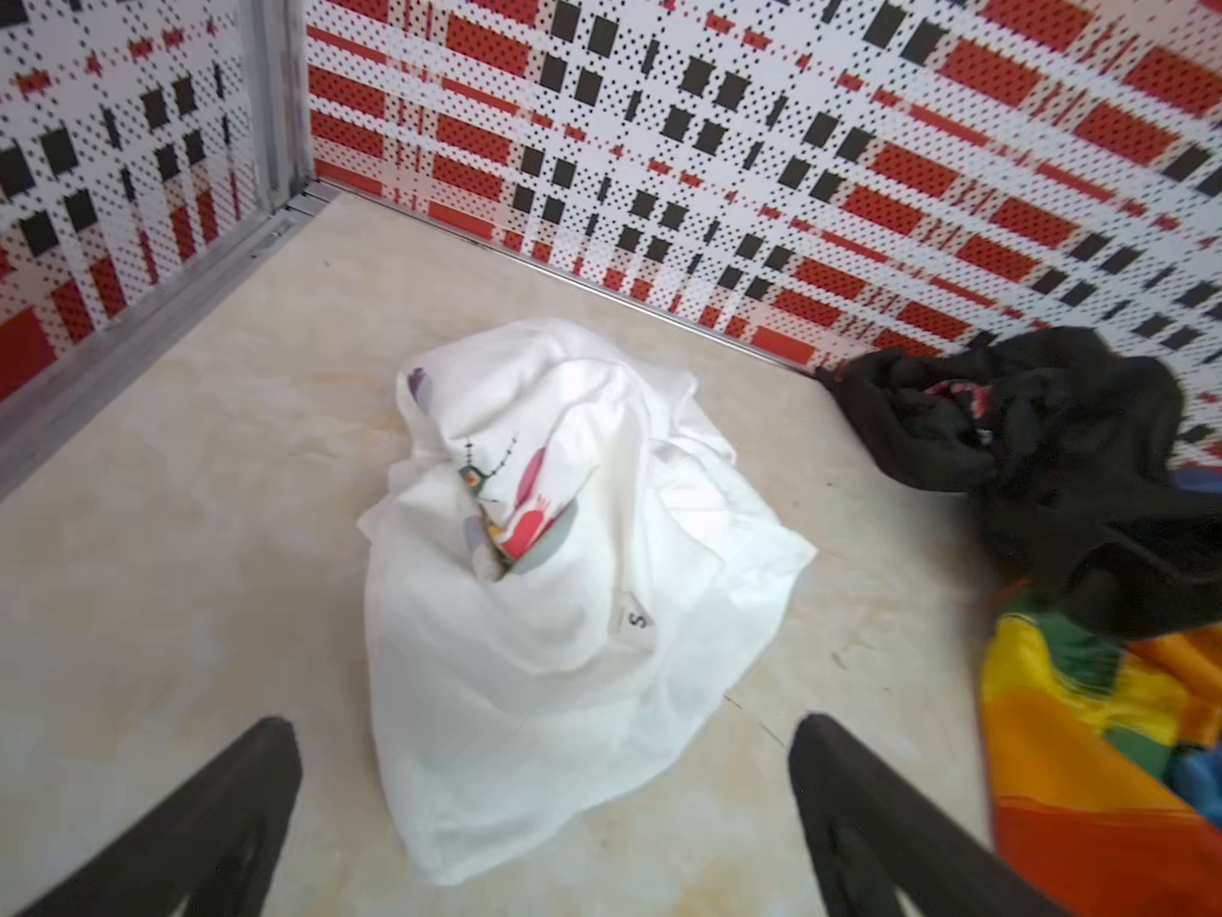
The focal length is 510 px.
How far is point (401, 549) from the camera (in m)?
0.21
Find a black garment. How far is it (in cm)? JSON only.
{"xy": [1146, 555], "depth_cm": 27.9}
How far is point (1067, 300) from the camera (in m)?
0.48
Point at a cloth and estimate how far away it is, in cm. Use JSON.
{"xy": [560, 638], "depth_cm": 20.0}
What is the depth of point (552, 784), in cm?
22.5
